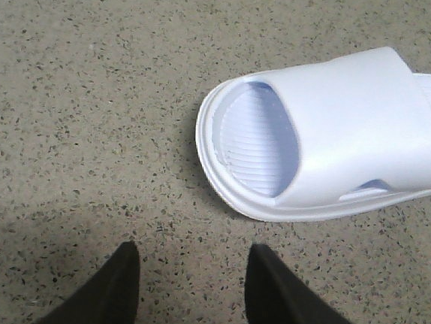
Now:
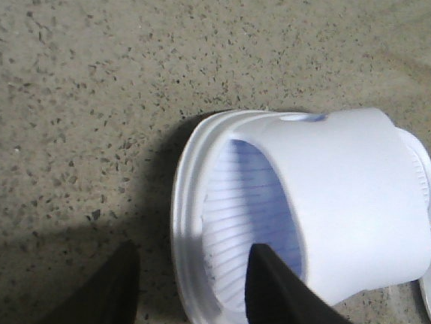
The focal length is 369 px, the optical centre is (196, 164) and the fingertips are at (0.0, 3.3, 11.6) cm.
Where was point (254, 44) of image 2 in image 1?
[284, 35]
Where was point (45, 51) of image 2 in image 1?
[126, 52]
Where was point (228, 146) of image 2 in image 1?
[246, 87]
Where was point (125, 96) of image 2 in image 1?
[176, 73]
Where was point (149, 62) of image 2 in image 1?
[194, 53]
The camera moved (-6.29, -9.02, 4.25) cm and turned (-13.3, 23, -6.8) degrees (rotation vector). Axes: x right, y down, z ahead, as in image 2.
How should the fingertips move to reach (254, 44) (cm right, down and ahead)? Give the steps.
In image 1: (284, 35)
Lens distortion: small
With the camera's turn undone = (284, 35) rotated by (13.3, -23, 6.8) degrees = (156, -64)
Disparity in y = -64 − 44 = -108 px
Pixels from centre = -64 − 164 = -228 px
Depth = (focal length × move down − pixels from centre × move ahead) ÷ disparity = (369 × (-9.02) − (-228) × 4.25) ÷ (-108) = (-3328.38 − (-969)) ÷ (-108) = -2359.38 ÷ (-108) = 21.8 cm
Right of the camera = (x − centre x) × depth ÷ focal length = (254 − 196) × 21.8 ÷ 369 = 3.4 cm
Down from the camera = (y − centre y) × depth ÷ focal length = (44 − 164) × 21.8 ÷ 369 = -7.1 cm
Offset = (right, down, depth) − fingertips = (3.4, -7.1, 21.8) − (0.0, 3.3, 11.6) = (3.4, -10.4, 10.2) cm
Between the fingers? no
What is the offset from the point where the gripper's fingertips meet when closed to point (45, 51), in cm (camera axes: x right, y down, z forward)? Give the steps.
In image 1: (126, 52)
Lens distortion: small
With the camera's turn undone = (126, 52) rotated by (13.3, -23, 6.8) degrees = (-46, -105)
Disparity in y = -105 − 51 = -156 px
Pixels from centre = -105 − 164 = -269 px
Depth = (focal length × move down − pixels from centre × move ahead) ÷ disparity = (369 × (-9.02) − (-269) × 4.25) ÷ (-156) = (-3328.38 − (-1143.25)) ÷ (-156) = -2185.13 ÷ (-156) = 14.0 cm
Right of the camera = (x − centre x) × depth ÷ focal length = (45 − 196) × 14.0 ÷ 369 = -5.7 cm
Down from the camera = (y − centre y) × depth ÷ focal length = (51 − 164) × 14.0 ÷ 369 = -4.3 cm
Offset = (right, down, depth) − fingertips = (-5.7, -4.3, 14.0) − (0.0, 3.3, 11.6) = (-5.7, -7.6, 2.4) cm
Between the fingers? no
